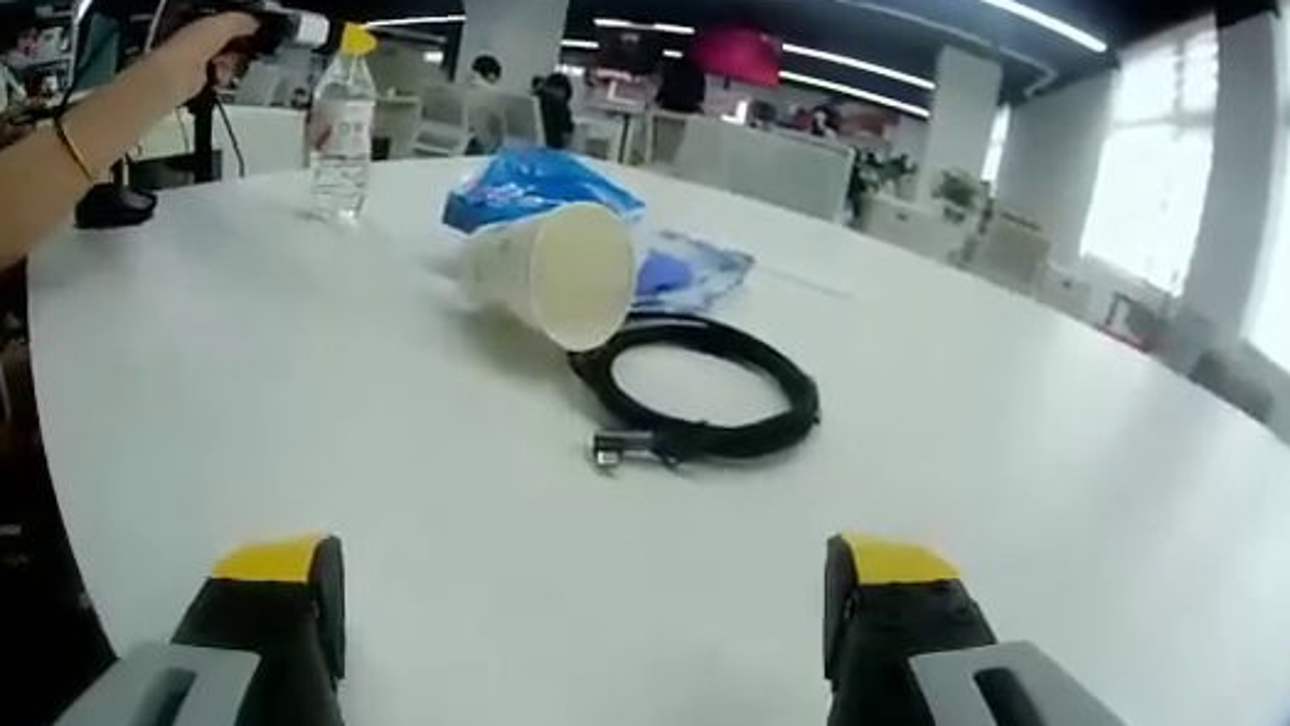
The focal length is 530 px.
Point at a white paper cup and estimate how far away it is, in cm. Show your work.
Position in the image: (555, 271)
Endpoints: (519, 322), (586, 201)
Apparent span = √((586 - 519)² + (322 - 201)²) = 138 px
Physical span ≈ 6.9 cm
Distance = focal length × physical span / apparent span = 530 × 6.9 / 138 = 26.5 cm
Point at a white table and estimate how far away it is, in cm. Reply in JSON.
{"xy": [555, 673], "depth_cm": 11.9}
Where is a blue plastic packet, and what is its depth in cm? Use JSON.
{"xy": [540, 190], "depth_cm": 38.2}
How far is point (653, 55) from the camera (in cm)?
369.5
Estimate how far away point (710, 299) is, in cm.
40.6
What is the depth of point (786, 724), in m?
0.10
